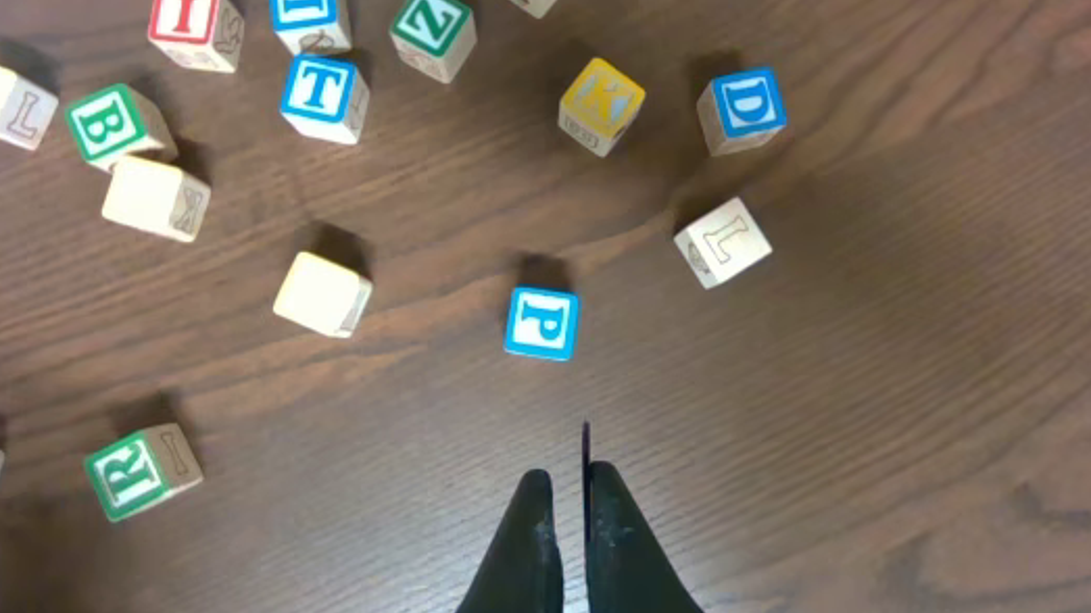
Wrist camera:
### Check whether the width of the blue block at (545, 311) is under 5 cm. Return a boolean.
true

